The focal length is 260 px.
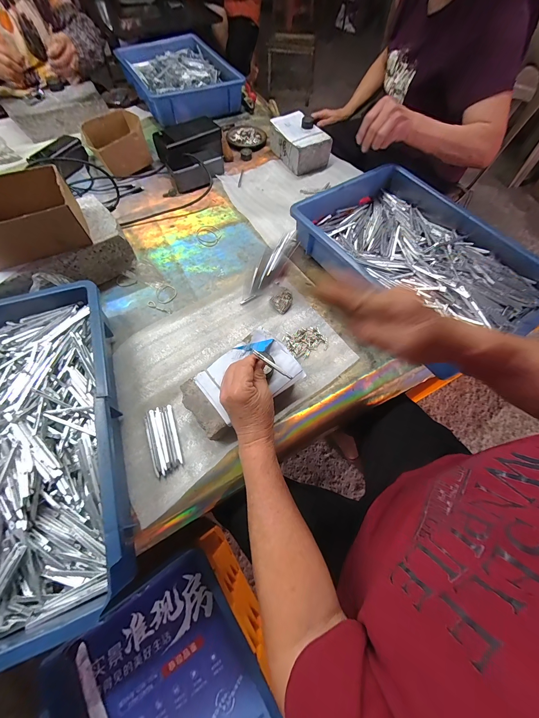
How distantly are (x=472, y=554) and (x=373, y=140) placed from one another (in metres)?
0.66

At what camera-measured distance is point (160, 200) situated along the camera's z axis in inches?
24.20

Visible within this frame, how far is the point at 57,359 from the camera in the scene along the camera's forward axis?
385 mm

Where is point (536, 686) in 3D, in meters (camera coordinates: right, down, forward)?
(0.124, 0.152, 0.122)

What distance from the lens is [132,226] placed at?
0.58 meters

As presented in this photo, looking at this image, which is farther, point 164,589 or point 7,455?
point 164,589

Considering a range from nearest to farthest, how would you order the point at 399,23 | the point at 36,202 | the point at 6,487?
the point at 6,487
the point at 36,202
the point at 399,23

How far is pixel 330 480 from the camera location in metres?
0.84

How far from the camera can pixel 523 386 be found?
25.8 cm

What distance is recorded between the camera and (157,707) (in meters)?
0.43

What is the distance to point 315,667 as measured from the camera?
0.18 m

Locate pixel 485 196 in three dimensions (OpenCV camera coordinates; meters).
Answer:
(1.086, -0.818, 1.325)

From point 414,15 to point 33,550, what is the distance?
1.21 metres

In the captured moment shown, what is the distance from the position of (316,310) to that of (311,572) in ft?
1.26

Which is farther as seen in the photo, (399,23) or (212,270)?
(399,23)

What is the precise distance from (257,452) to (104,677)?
0.52 m

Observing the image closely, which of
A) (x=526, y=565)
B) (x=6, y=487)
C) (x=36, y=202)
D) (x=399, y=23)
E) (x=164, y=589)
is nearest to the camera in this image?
(x=526, y=565)

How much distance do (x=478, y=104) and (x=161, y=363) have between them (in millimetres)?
805

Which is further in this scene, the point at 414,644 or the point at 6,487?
the point at 6,487

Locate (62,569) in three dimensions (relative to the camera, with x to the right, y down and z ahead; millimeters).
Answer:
(-228, 232, 290)

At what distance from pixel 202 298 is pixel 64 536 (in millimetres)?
387

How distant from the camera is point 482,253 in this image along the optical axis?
0.49 metres

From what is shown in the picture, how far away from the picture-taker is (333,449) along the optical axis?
2.914 ft
